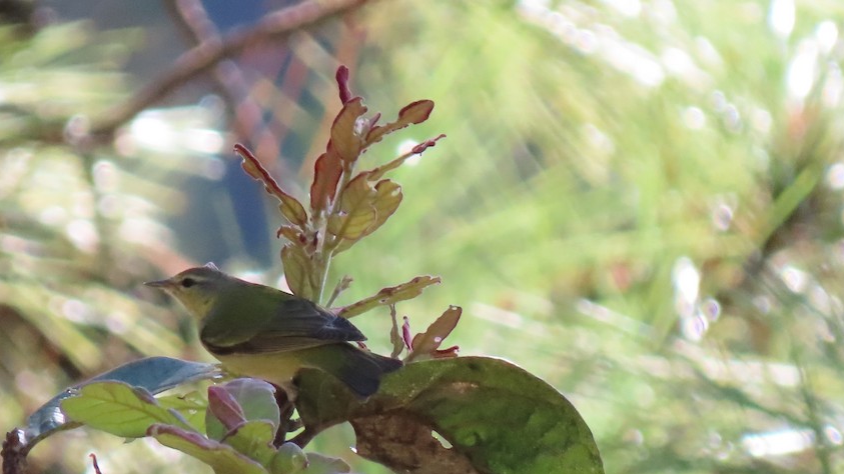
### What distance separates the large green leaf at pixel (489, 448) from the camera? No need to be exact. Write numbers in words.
eighty-five centimetres

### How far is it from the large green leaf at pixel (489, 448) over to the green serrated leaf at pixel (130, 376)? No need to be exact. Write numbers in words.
seventeen centimetres

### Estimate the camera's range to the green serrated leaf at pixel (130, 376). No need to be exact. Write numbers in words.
eighty-six centimetres

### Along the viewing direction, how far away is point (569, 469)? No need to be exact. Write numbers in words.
eighty-three centimetres

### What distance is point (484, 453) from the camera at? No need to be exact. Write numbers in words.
eighty-five centimetres

